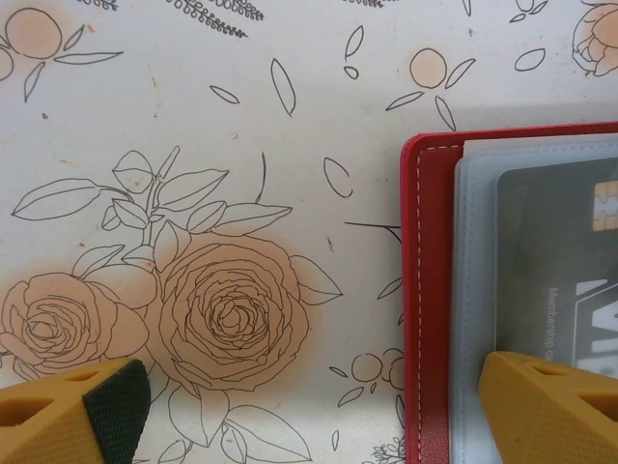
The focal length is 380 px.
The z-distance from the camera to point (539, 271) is 3.5 in.
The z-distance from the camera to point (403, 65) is 3.6 in.
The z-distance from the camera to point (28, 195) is 3.4 in.
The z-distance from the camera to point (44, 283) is 3.6 in.
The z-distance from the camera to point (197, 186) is 3.6 in.
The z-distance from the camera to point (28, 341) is 3.6 in.
